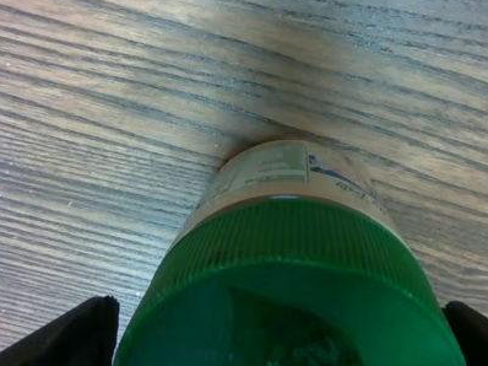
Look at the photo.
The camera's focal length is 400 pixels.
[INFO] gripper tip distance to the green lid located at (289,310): 30 millimeters
